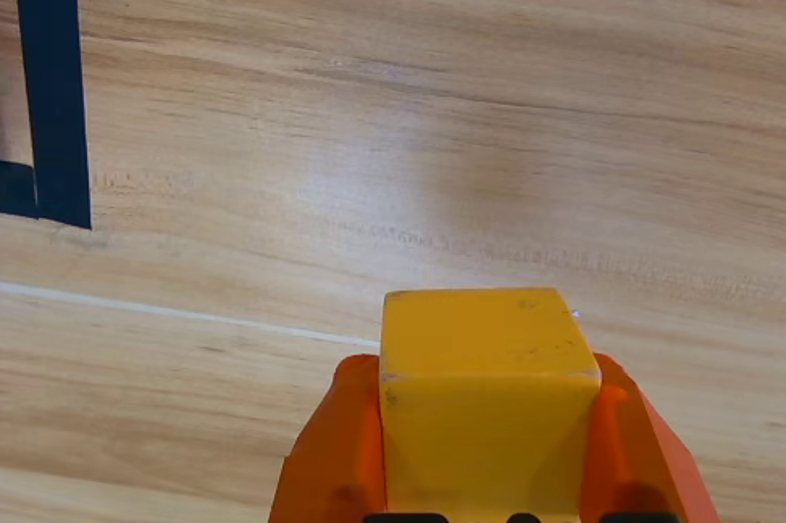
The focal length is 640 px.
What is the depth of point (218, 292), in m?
0.247
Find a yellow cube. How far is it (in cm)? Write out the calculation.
Position in the image: (489, 372)
Edge pixels: (381, 409), (589, 409)
Size in the image = 589 − 381 = 208 px
Physical size ≈ 4.1 cm
Distance = focal length × physical size ÷ size in the image = 640 × 4.1 ÷ 208 = 12.6 cm
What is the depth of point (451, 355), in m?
0.126
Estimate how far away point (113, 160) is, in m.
0.227
